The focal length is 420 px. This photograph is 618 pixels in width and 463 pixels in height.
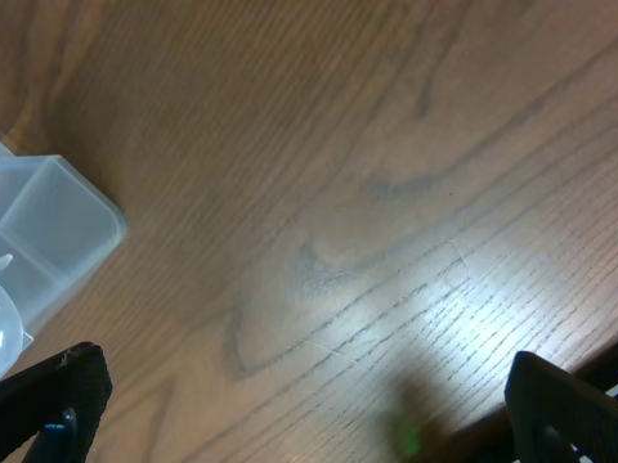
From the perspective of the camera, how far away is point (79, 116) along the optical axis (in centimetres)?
26.1

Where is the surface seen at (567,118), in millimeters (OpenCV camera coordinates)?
(146, -64, 236)

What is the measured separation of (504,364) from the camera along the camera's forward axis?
0.29 meters

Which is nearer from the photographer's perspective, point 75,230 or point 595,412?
point 595,412

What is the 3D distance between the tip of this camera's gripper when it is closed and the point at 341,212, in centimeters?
17.8

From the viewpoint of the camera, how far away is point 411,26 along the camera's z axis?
0.749 feet

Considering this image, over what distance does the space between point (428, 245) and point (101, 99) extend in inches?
8.85

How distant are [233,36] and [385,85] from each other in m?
0.09

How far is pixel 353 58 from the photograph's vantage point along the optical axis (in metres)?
0.24

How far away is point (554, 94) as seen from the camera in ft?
0.76

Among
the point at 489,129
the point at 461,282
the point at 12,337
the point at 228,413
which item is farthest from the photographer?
the point at 228,413

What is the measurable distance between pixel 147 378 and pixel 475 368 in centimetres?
24.5

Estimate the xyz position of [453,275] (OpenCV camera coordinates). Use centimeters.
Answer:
(9.4, 2.9, 27.2)

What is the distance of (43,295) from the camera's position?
0.30m

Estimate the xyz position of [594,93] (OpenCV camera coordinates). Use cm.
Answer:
(15.7, -7.6, 23.1)

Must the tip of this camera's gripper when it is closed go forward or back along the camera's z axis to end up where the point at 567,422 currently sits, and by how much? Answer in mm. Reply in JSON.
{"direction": "back", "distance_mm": 20}

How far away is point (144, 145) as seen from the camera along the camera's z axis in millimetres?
263

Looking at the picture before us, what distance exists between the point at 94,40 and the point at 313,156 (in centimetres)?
14.8

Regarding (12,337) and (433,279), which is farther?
(433,279)

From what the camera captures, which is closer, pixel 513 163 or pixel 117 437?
pixel 513 163

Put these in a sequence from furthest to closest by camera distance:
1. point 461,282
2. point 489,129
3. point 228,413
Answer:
point 228,413 > point 461,282 > point 489,129

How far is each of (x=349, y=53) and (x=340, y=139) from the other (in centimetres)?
4.8

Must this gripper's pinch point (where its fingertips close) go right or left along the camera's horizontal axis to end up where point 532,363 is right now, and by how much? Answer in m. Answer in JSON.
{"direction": "right", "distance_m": 0.048}

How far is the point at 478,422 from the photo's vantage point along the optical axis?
307mm

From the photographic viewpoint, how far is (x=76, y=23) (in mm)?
243

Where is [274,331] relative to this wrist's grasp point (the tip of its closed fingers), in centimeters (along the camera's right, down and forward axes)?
(-2.2, 3.6, 20.2)

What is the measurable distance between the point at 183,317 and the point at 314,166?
0.15 metres
